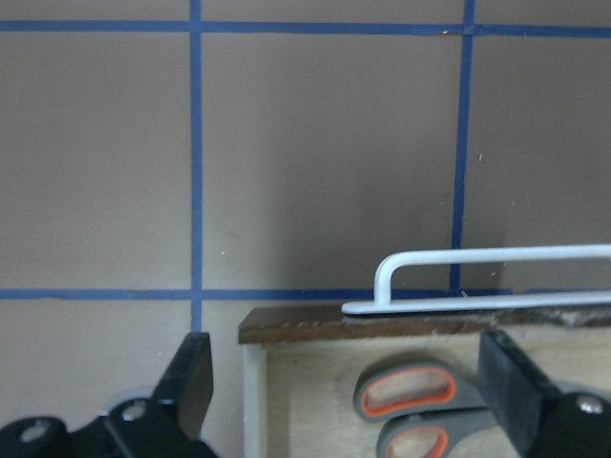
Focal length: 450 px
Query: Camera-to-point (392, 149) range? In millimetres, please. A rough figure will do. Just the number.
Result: 404
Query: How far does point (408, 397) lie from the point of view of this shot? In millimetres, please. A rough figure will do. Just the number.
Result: 304
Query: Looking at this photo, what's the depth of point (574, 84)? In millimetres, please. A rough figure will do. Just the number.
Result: 403
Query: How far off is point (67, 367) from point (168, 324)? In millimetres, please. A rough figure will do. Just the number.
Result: 103
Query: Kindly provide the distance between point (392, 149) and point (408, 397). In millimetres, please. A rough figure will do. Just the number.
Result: 212
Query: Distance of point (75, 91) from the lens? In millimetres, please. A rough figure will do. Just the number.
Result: 394
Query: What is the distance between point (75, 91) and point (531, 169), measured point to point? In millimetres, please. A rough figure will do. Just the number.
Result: 415
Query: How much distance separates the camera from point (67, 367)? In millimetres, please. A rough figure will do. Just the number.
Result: 414
